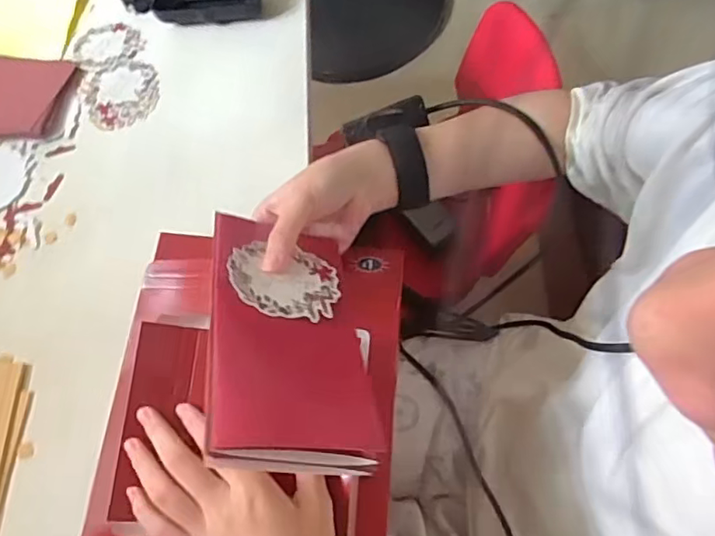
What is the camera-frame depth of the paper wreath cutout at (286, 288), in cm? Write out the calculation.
Opposite edges: (226, 270), (341, 291)
Physical size parallel to the image plane ≈ 7.3 cm
Size in the image = √((341 − 226)² + (291 − 270)²) = 117 px
Focal length ≈ 570 px
Depth = focal length × physical size ÷ size in the image = 570 × 7.3 ÷ 117 = 35.6 cm
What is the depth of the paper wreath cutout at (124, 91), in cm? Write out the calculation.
Opposite edges: (80, 94), (160, 94)
Physical size parallel to the image plane ≈ 7.6 cm
Size in the image = 160 − 80 = 80 px
Depth = focal length × physical size ÷ size in the image = 570 × 7.6 ÷ 80 = 54.1 cm
